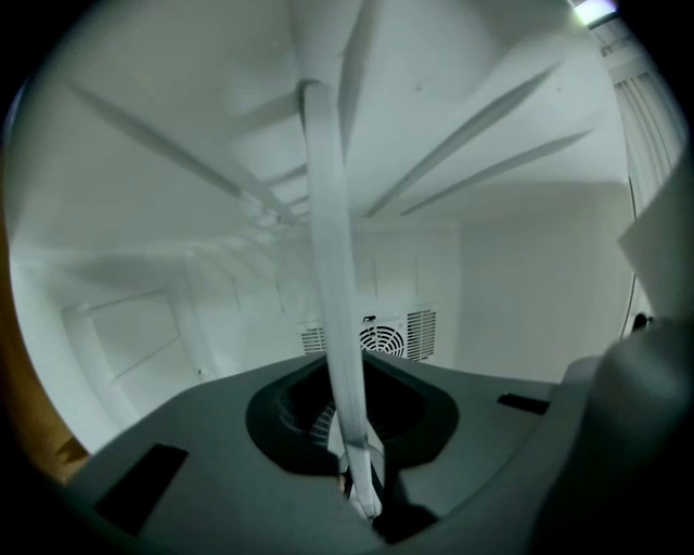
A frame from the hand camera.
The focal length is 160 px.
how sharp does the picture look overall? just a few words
a bit soft and hazy
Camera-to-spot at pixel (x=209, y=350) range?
Around 0.183 m.
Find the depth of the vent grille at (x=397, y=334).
Around 0.209 m.
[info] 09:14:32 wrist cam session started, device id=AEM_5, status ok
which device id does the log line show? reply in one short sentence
the device id is AEM_5.
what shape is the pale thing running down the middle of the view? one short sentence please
it's a long, narrow, straight bar.
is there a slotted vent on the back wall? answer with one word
yes
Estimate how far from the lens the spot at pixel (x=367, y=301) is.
Around 0.202 m.
